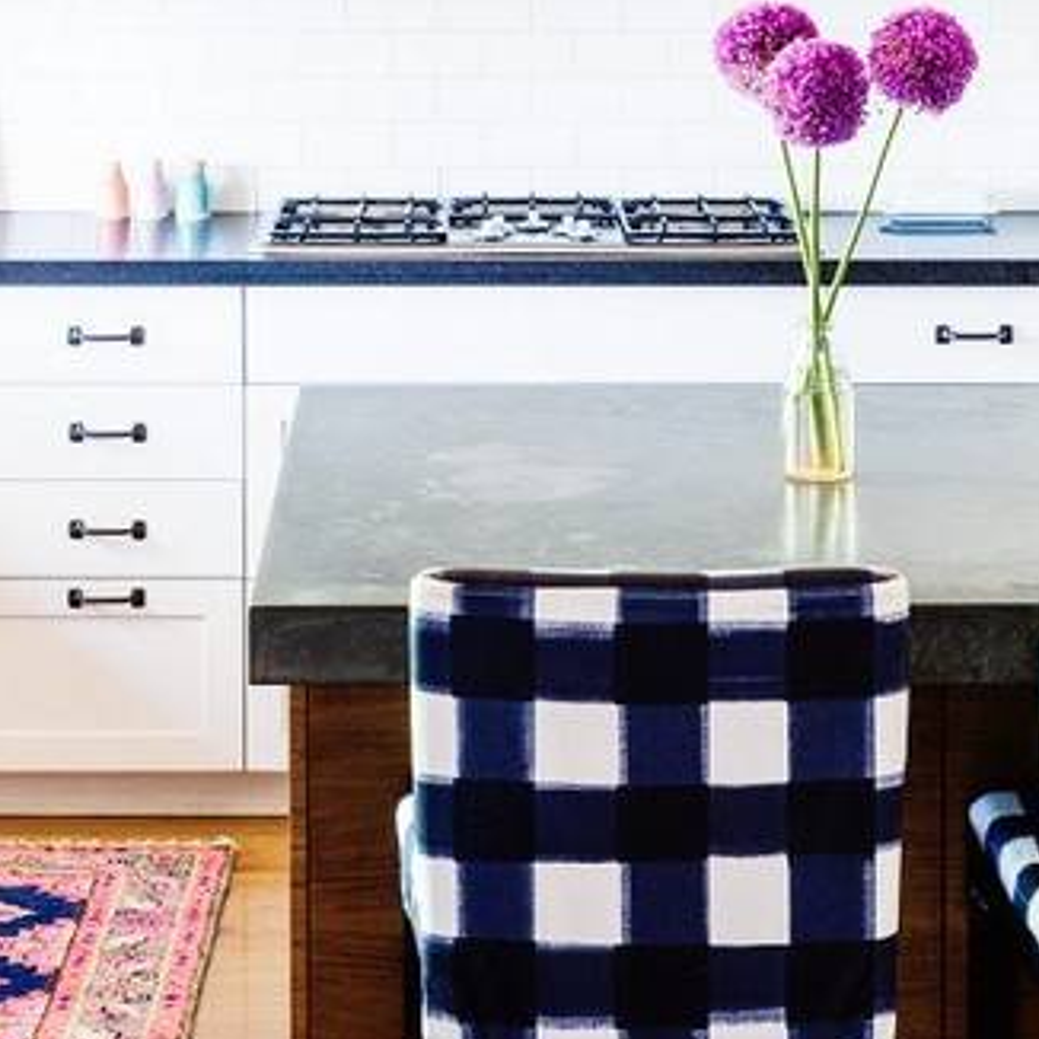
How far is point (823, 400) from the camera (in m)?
3.79
